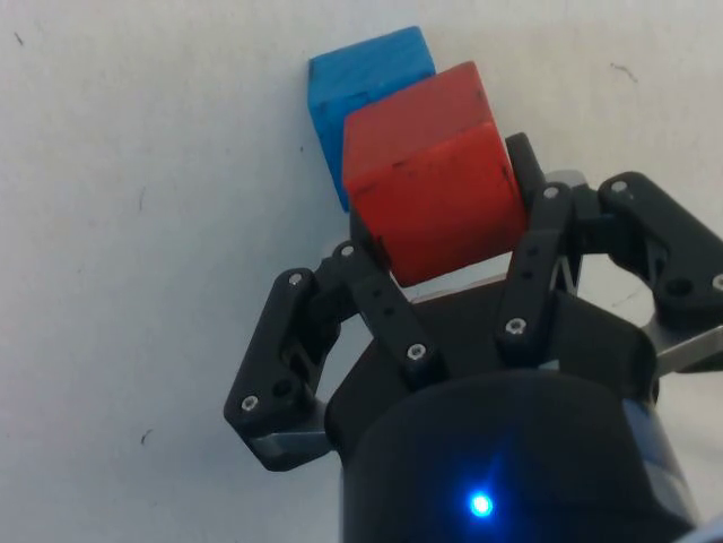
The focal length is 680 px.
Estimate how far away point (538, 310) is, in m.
0.137
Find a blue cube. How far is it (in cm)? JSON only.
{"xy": [359, 74], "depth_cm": 26.3}
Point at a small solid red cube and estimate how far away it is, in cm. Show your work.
Position in the image: (430, 183)
Edges: (352, 204), (504, 150)
Size in the image = sqrt((504 - 352)^2 + (204 - 150)^2) = 161 px
Real size: about 4.4 cm
Depth = focal length * real size / size in the image = 680 * 4.4 / 161 = 18.6 cm
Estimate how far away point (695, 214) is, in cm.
35.1
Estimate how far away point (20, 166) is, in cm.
32.0
